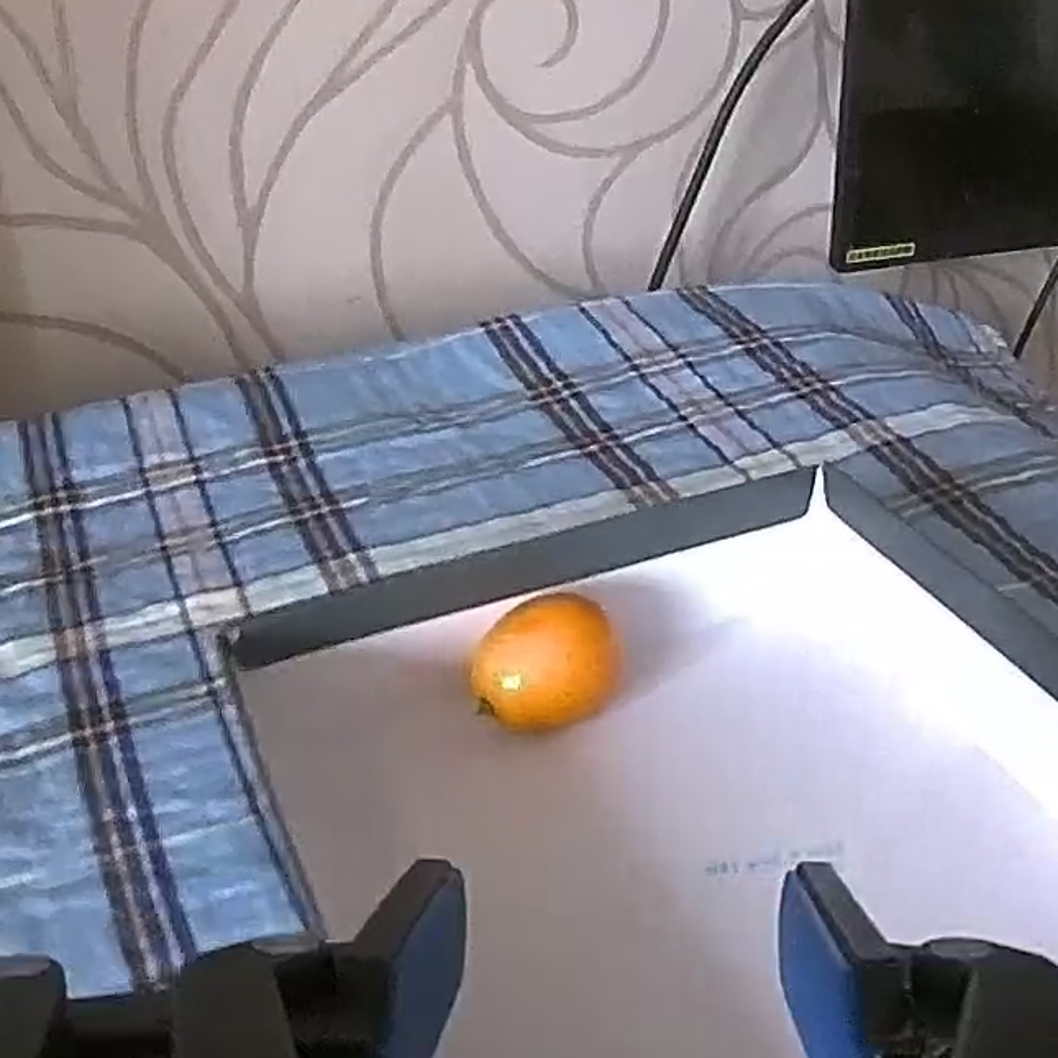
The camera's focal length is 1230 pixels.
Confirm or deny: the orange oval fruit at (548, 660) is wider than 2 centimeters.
yes

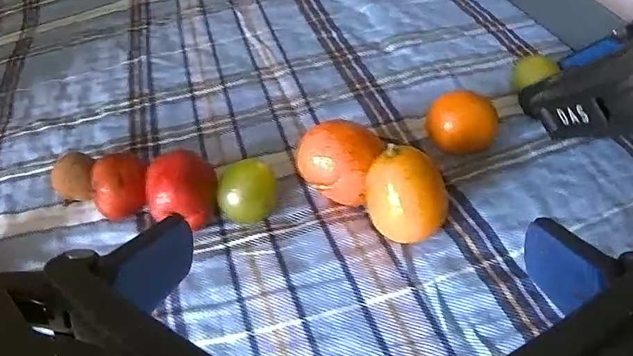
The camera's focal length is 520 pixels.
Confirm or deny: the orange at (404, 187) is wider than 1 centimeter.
yes

